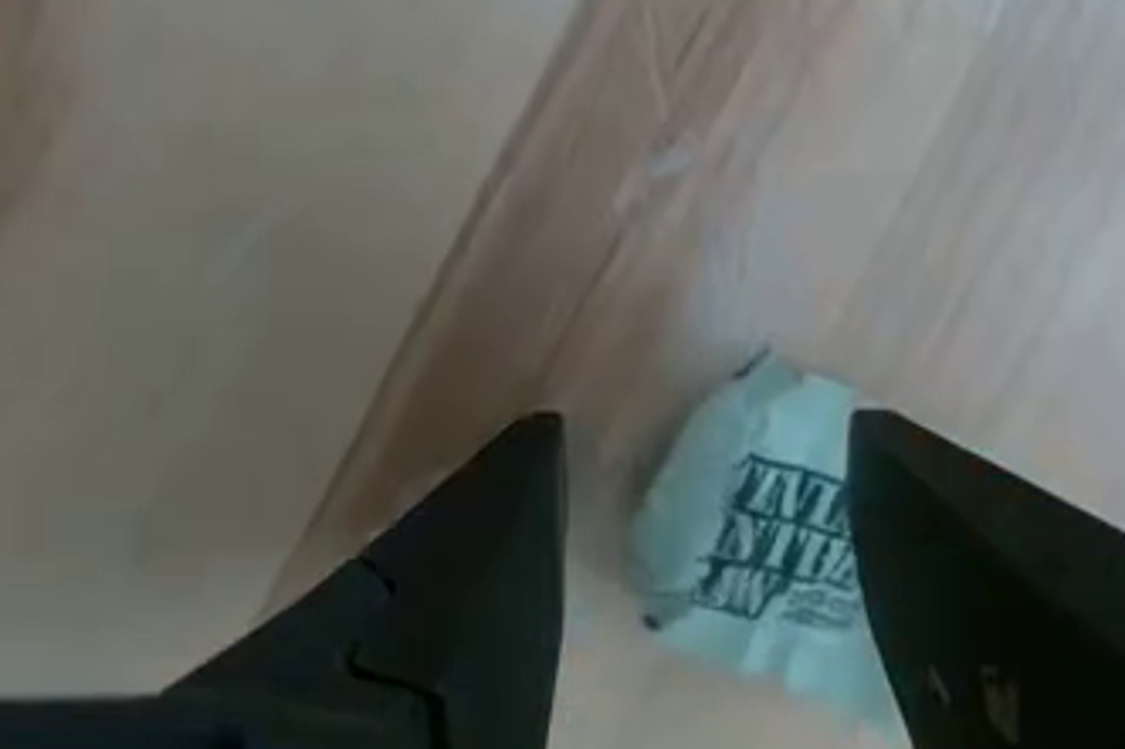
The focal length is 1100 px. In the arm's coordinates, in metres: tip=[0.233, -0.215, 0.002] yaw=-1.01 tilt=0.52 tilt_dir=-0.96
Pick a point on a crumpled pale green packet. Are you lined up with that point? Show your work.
Crumpled pale green packet: pixel (764, 550)
Where the gripper would land: (647, 410)
Gap right in the picture ≈ 0.010 m
Gap up in the picture ≈ -0.017 m
Picture right, in the arm's axes = (cos(yaw), sin(yaw)) = (cos(-1.01), sin(-1.01)) = (0.532, -0.847)
Picture up, in the arm's axes = (-sin(yaw), cos(yaw)) = (0.847, 0.532)
Move = gap right × picture right + gap up × picture up = 0.010 × (0.532, -0.847) + (-0.017) × (0.847, 0.532) = (-0.009, -0.018) m
New position = tip + move = (0.233, -0.215) + (-0.009, -0.018) = (0.224, -0.233) m
Length of the move = √((-0.009)² + (-0.018)²) = 0.02012 m
Lined up (within 0.02 m)? 0.02012 ≥ 0.02, so no
